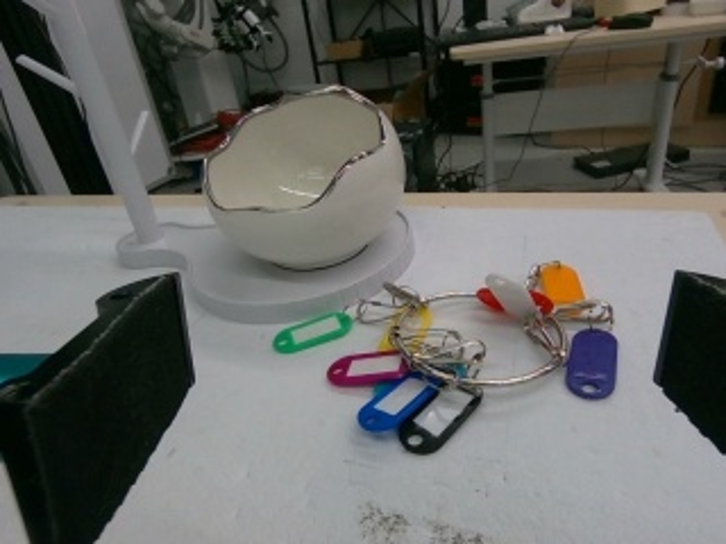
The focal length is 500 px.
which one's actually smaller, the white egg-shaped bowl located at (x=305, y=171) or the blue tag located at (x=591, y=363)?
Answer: The blue tag.
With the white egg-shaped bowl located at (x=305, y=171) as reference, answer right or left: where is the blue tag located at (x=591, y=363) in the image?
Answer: Right.
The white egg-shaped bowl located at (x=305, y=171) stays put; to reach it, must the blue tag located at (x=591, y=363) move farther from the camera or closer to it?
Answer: Farther.
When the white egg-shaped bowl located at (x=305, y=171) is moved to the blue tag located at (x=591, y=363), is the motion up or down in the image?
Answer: Down.
